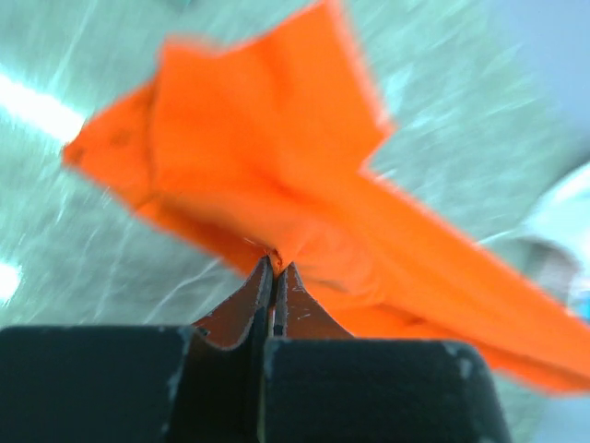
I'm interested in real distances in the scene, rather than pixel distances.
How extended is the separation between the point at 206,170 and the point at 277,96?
0.104 metres

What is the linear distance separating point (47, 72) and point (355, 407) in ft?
1.005

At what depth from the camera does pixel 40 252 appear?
25.6 centimetres

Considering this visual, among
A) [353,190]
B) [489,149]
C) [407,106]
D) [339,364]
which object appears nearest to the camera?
[339,364]

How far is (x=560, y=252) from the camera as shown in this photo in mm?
579

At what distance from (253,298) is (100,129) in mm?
231

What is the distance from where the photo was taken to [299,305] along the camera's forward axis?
94 millimetres

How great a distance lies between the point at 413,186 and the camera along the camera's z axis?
451 millimetres

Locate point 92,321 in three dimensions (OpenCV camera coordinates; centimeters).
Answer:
(-15.6, 7.6, 27.8)

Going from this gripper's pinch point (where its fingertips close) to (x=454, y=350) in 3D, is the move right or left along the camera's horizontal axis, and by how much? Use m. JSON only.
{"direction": "right", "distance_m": 0.021}

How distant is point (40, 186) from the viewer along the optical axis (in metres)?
0.253

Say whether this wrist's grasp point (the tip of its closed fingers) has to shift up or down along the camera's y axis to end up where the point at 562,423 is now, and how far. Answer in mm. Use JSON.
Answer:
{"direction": "down", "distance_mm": 364}

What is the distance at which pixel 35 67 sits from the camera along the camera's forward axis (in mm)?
245

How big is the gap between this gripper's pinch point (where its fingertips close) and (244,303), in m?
0.054

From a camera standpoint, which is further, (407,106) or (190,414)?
(407,106)

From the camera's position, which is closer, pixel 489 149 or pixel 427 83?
pixel 427 83

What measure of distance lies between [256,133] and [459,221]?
1.098 feet

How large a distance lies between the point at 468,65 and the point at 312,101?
0.270 m

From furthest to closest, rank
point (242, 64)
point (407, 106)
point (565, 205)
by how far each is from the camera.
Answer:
point (565, 205)
point (407, 106)
point (242, 64)

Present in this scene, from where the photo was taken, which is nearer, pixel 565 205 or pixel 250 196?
pixel 250 196

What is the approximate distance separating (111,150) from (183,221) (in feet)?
0.249

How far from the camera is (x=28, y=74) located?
243 millimetres

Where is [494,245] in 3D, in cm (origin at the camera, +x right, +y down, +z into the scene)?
(31.4, 3.4, 55.9)

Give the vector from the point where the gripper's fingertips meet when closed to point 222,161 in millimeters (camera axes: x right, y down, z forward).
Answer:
(-53, -70, 152)

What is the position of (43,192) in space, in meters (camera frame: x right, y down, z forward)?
(-0.178, -0.022, 0.254)

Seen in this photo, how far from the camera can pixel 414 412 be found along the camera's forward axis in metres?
0.030

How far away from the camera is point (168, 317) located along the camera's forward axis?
30.8 cm
